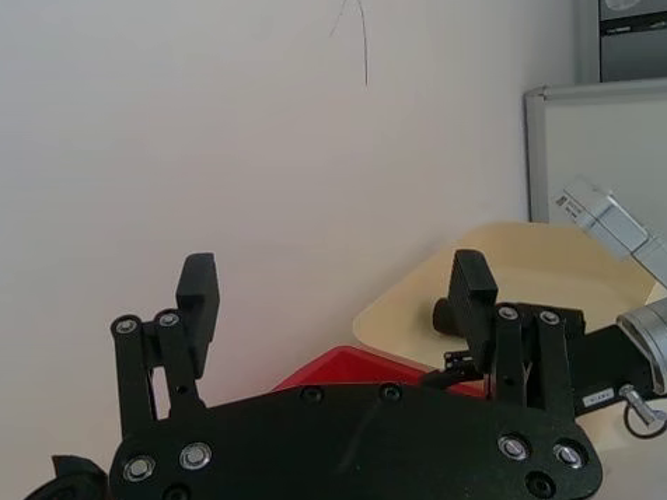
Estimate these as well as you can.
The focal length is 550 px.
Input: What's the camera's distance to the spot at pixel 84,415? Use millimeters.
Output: Maybe 433 mm.
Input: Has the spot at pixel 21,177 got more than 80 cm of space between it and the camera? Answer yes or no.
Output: no
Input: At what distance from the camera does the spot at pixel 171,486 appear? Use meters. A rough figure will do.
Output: Around 0.11 m.
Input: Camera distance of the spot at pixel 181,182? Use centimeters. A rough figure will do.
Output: Its depth is about 47 cm.
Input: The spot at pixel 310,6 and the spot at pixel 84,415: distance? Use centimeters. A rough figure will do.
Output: Estimated: 42 cm.
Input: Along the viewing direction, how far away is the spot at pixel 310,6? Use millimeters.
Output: Around 541 mm.
